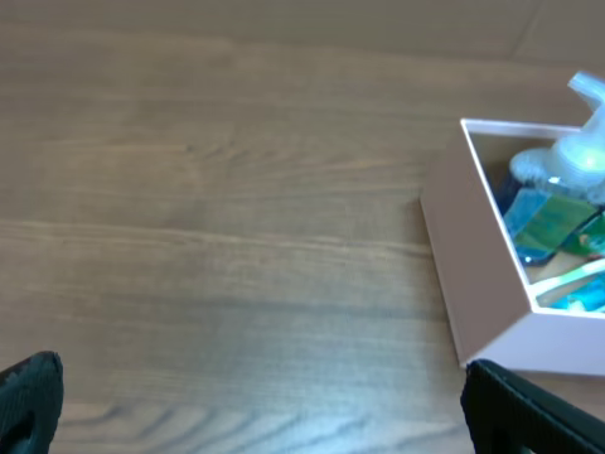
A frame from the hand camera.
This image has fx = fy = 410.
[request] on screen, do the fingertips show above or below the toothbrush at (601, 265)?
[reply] below
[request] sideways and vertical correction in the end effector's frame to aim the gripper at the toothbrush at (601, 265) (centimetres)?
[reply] right by 31.4 centimetres and down by 12.6 centimetres
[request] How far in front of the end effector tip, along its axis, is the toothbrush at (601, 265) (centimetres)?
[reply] 25.5 centimetres
